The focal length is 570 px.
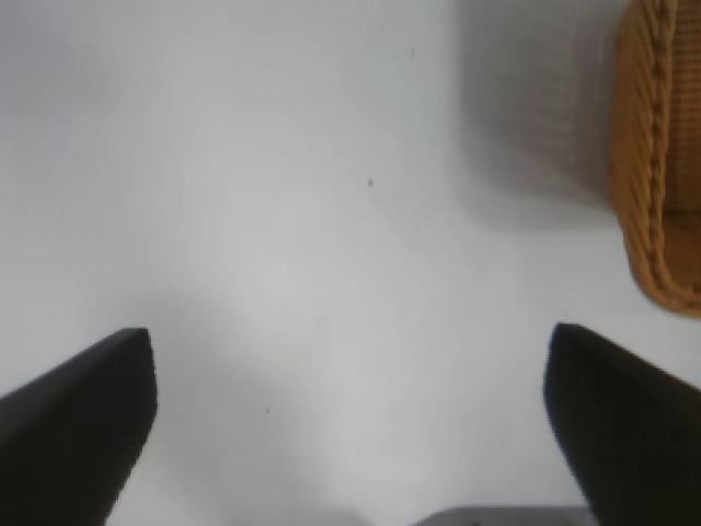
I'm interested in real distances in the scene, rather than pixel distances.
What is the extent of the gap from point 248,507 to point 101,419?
0.304m

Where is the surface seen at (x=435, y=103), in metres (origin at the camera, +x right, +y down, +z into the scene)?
(0.045, -0.084, 0.329)

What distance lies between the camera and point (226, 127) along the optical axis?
0.323m

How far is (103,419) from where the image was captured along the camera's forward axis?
0.331 feet

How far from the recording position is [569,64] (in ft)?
1.084

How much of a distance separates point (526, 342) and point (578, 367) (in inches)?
10.35

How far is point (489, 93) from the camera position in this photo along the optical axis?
1.084 ft

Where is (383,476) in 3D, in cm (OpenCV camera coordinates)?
(1.7, 14.8, 36.9)

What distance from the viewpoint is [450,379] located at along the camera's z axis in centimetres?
36.2

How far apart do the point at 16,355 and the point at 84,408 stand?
0.293 meters

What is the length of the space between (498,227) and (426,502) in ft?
0.618

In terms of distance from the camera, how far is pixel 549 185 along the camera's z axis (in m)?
0.344

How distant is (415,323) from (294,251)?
8.8 centimetres

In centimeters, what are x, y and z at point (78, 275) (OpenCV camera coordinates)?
(-16.3, 1.6, 33.3)

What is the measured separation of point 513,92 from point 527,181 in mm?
53

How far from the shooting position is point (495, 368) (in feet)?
1.191

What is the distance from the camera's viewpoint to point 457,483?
1.230 feet

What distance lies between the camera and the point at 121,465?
108 mm
